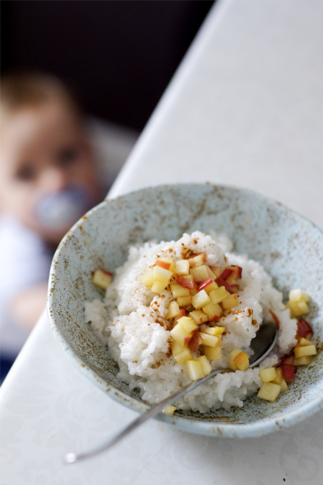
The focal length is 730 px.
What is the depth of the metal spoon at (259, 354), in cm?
31.5
